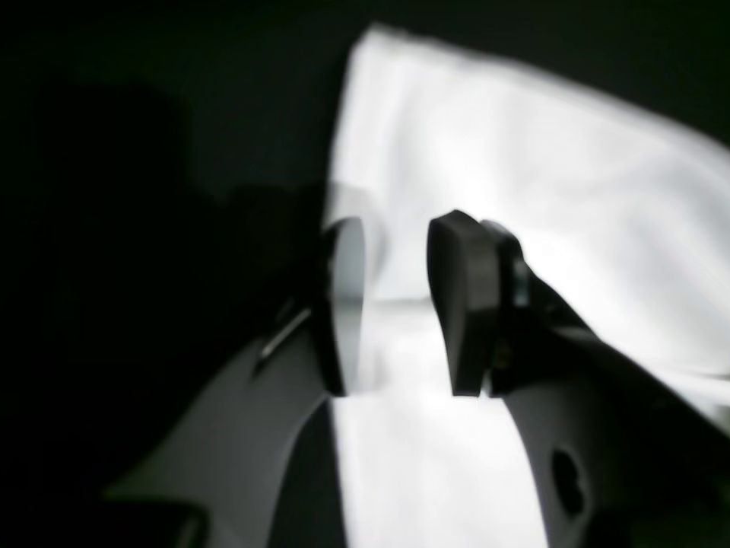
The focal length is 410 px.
From the camera, how far is the spot at (669,40)? Reply in plain English.
Somewhere near 0.23 meters.
Could you estimate how far the spot at (393,367) is from the camera? Reply in plain English.
0.17 meters or so.
Let me check the distance from the spot at (651,167) to the spot at (175,105). Reply in plain English.
That's roughly 0.23 meters.
Depth check: which is nearer the camera, the spot at (297,239) or the spot at (523,74)? Reply in plain English.
The spot at (297,239).
If I'm looking through this camera, how far away is the spot at (200,23)? Reply in plain English.
The depth is 0.18 meters.
Find the depth of the spot at (651,167). Reply in plain English.
I'd say 0.21 meters.
I want to know how far the spot at (523,74) is from the spot at (297,239). Reply in plain English.
roughly 0.14 meters
Can you tell how far the spot at (175,105) is from the camera? Reply in plain English.
Its depth is about 0.17 meters.
